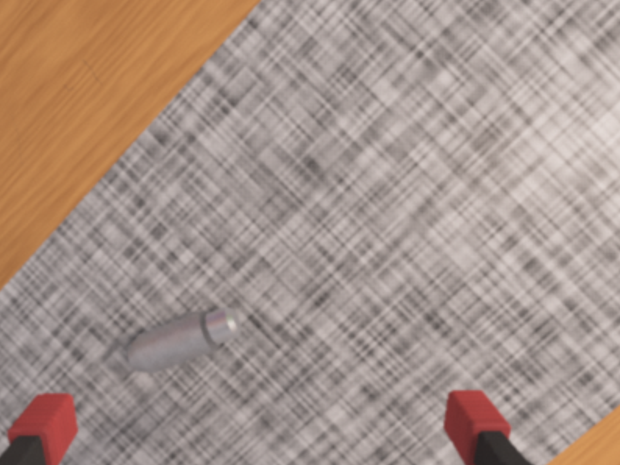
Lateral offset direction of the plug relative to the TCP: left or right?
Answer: left
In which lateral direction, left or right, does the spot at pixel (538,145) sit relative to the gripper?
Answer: right
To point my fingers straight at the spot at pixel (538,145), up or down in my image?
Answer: up
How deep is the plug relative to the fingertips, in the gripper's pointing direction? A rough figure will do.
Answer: 0.08 meters
